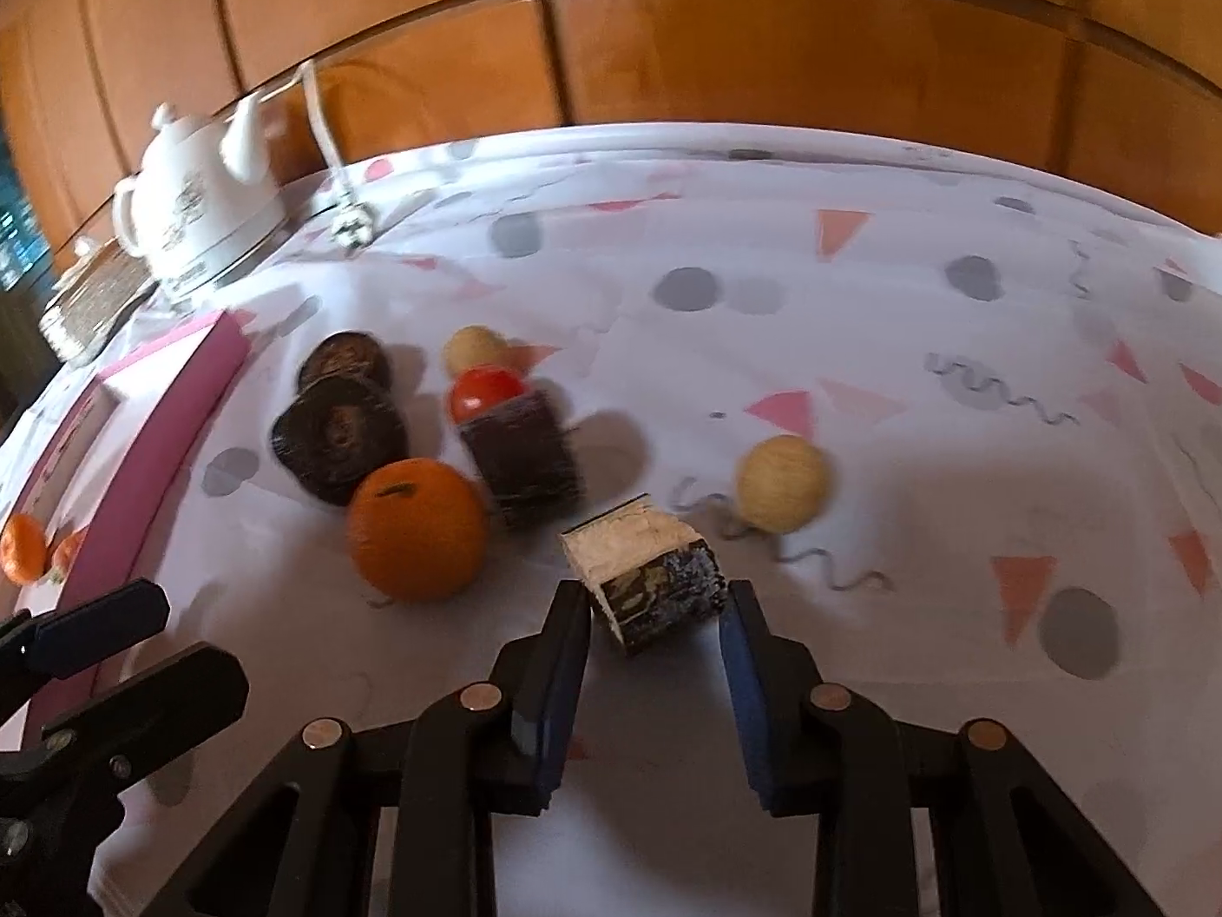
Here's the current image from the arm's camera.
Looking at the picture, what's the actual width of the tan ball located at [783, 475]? 26 mm
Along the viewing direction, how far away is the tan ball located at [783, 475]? 139 mm
